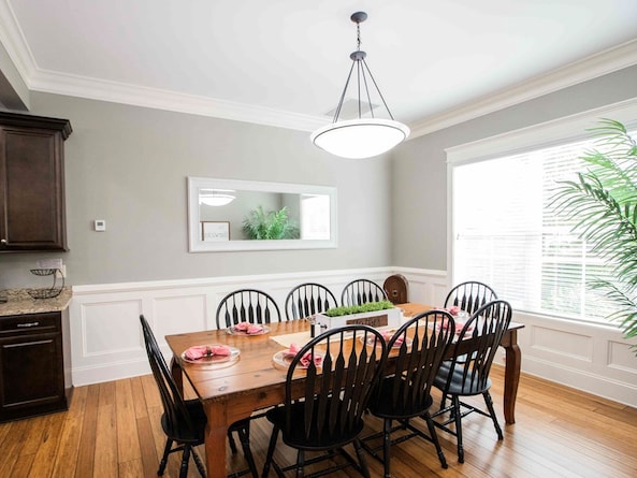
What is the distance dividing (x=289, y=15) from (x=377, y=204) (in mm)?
3056

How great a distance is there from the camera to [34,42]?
277 cm

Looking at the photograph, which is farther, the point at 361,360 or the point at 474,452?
the point at 474,452

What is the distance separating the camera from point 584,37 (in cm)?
268

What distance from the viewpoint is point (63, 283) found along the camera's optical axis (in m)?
3.41

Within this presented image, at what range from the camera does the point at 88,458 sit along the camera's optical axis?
235 centimetres

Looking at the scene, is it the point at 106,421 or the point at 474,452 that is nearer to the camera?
the point at 474,452

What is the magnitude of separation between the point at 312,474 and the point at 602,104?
3545 mm

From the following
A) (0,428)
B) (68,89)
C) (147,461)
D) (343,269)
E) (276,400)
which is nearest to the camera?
(276,400)

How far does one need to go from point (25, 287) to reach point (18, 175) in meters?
0.97

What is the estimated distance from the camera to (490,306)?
230 centimetres

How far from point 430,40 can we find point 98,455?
12.0 ft

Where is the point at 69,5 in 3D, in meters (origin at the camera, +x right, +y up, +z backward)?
(-1.56, 1.46, -2.34)

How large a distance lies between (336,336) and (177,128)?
2783 millimetres

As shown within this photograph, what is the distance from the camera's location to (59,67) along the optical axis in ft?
10.4

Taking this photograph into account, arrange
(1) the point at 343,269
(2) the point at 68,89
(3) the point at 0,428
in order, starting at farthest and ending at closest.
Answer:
(1) the point at 343,269 > (2) the point at 68,89 > (3) the point at 0,428

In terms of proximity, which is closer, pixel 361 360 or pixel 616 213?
pixel 361 360

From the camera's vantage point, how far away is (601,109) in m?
2.99

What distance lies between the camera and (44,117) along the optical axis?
3.04 m

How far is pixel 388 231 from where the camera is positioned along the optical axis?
205 inches

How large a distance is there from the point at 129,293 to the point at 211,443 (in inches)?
97.8

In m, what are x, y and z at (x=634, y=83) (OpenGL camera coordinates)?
(2.49, 1.23, -2.83)

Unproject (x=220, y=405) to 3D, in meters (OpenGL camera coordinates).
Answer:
(-0.42, -0.73, -1.61)
